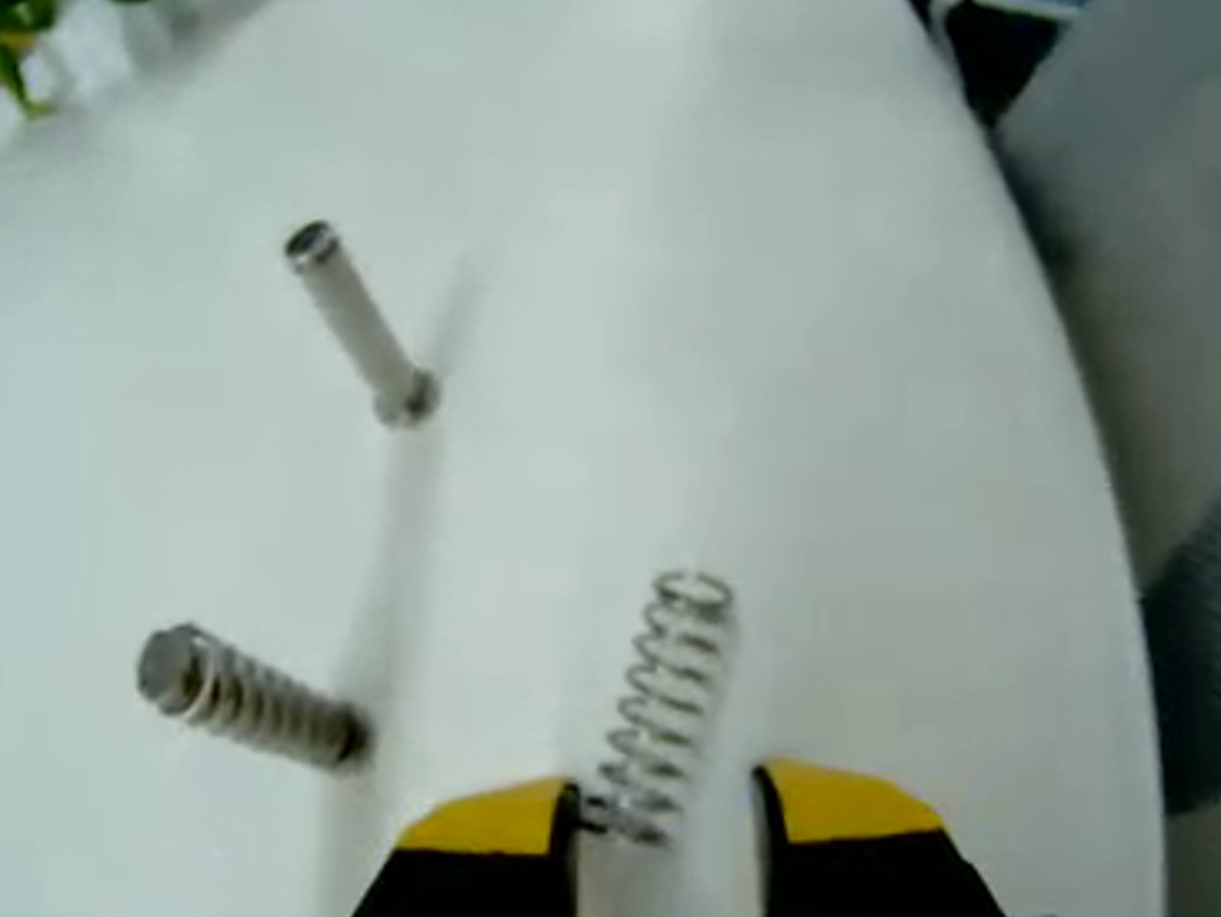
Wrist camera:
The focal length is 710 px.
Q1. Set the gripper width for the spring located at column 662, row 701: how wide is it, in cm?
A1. about 1.9 cm

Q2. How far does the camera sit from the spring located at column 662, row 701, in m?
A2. about 0.132 m

